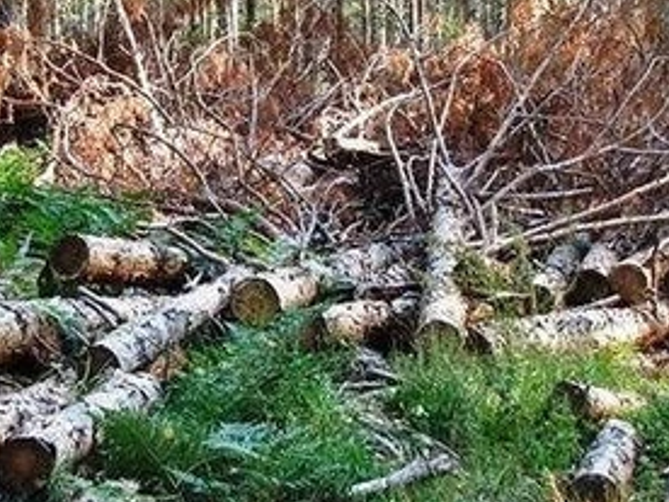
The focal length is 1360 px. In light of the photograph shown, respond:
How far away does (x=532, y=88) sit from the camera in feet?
32.8

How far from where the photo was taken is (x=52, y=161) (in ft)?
28.4

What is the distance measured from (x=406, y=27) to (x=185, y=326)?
3.76m

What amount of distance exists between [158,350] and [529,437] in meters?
1.62

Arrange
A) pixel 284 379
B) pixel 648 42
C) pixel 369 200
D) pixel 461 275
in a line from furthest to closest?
pixel 648 42, pixel 369 200, pixel 461 275, pixel 284 379

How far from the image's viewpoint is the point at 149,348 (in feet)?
19.3

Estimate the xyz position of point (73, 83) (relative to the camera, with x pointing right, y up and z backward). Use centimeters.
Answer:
(-203, 130, -1045)

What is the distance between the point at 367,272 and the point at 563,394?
1981 mm

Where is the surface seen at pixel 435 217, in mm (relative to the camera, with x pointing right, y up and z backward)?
(611, 210, -8418)

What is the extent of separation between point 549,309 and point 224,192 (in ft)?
7.00

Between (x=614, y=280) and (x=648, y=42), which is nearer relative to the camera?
(x=614, y=280)

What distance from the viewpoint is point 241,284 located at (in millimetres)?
6820

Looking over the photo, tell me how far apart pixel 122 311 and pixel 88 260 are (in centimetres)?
36

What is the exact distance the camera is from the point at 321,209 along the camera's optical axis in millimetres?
8785

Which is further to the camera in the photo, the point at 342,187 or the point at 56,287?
the point at 342,187

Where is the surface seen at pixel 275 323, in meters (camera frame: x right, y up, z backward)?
(-0.29, -0.35, -6.56)

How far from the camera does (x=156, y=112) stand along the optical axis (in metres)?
8.95

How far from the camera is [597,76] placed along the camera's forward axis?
10555 mm

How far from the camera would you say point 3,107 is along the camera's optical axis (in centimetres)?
1046

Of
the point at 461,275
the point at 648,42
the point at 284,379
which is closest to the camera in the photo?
the point at 284,379

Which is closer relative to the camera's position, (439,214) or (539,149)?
(439,214)

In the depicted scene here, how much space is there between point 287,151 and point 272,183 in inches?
48.2

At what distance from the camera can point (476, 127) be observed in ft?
33.6
